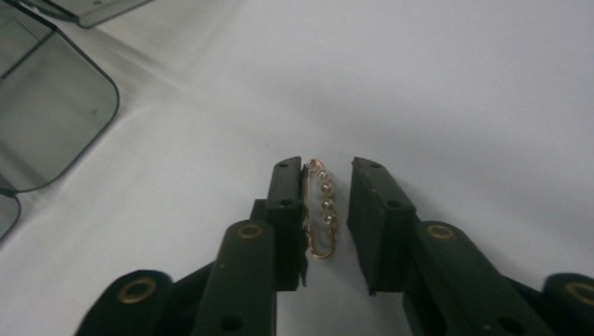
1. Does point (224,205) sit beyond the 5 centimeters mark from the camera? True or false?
true
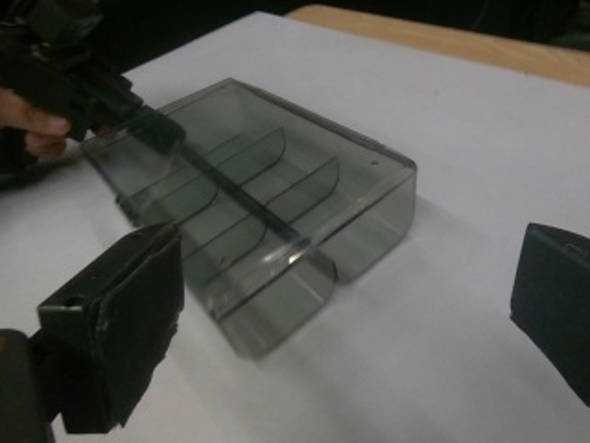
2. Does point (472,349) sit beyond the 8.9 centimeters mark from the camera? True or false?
true
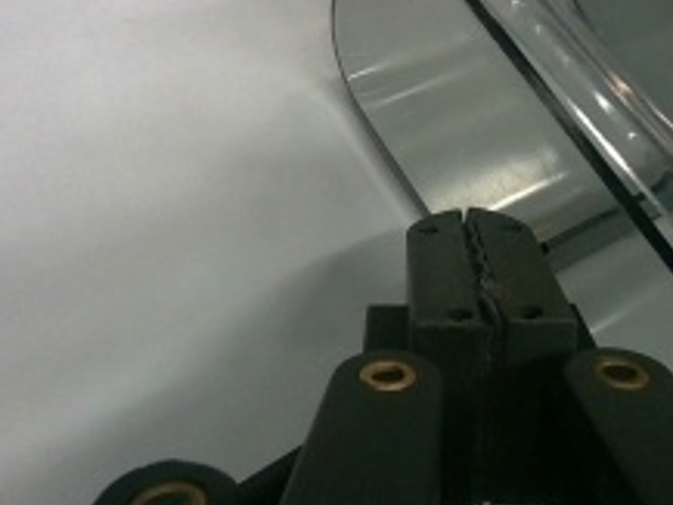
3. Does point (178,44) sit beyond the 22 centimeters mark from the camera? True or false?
false
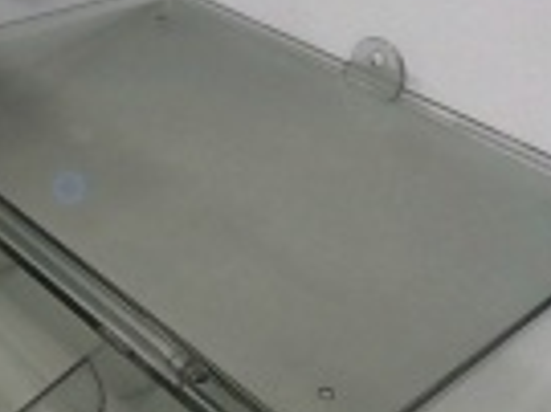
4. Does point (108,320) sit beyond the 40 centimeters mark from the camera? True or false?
false
